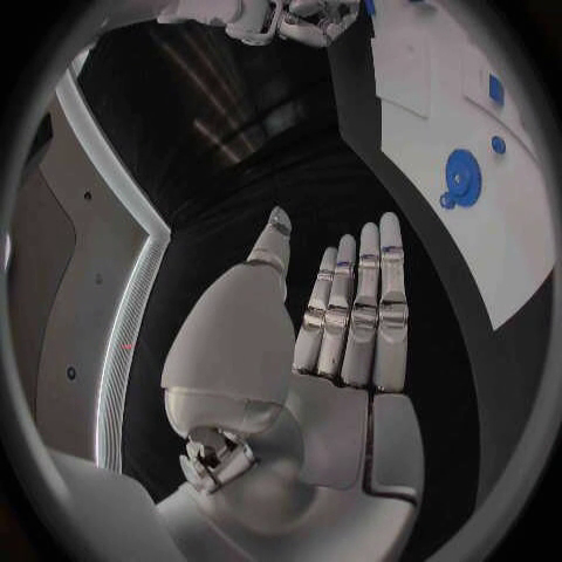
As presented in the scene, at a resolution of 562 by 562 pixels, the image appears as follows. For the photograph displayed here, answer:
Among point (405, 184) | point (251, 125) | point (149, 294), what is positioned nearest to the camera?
point (405, 184)

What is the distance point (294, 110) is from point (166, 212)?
69.63 inches

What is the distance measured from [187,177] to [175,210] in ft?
1.684

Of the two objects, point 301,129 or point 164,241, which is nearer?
point 301,129

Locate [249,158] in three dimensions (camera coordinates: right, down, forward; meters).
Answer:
(-0.287, -0.860, 1.232)

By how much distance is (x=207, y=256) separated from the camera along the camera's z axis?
1169 millimetres

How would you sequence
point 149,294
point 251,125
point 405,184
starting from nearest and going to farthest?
point 405,184 < point 251,125 < point 149,294

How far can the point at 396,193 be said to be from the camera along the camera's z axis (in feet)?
0.952

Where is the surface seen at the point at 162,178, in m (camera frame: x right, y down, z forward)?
(-1.285, -0.874, 1.286)

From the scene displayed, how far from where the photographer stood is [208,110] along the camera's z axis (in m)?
0.868

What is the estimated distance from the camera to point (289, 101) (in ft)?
2.782

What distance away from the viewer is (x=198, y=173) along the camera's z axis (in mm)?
1311

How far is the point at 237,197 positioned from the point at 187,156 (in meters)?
0.583

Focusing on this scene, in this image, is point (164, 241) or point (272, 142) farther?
point (164, 241)

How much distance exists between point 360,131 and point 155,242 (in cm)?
221.1

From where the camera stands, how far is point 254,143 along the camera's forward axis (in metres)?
1.123

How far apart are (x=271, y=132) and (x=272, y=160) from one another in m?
0.214

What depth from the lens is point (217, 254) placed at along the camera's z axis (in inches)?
44.14

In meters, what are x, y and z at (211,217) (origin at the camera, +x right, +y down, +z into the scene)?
(-0.691, -0.494, 1.411)

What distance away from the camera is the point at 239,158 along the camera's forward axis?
1.226 metres

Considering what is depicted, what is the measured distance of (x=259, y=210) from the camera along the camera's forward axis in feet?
3.686

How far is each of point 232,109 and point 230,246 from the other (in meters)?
0.843
